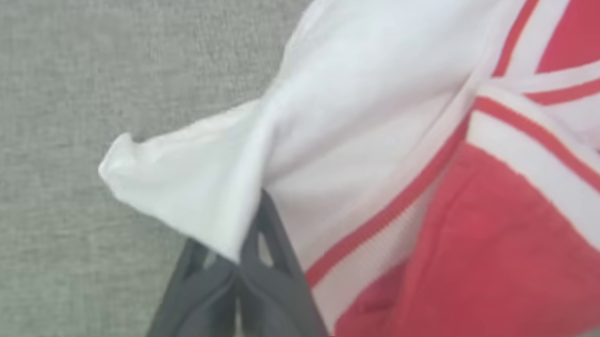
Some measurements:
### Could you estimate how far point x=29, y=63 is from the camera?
162 millimeters

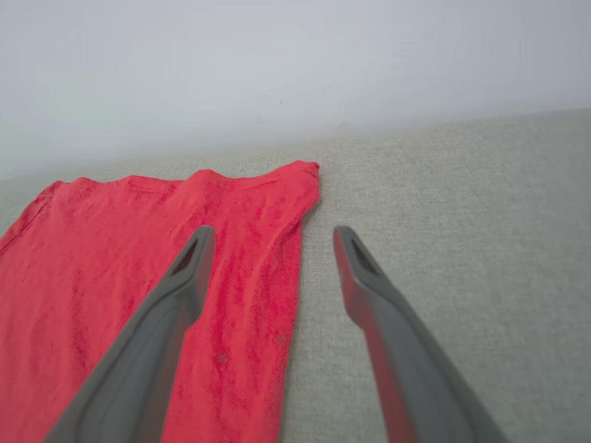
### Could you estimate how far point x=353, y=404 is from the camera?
158 millimeters

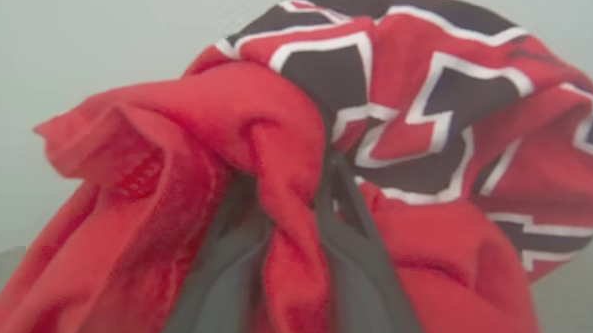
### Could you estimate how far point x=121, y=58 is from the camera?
526 millimeters

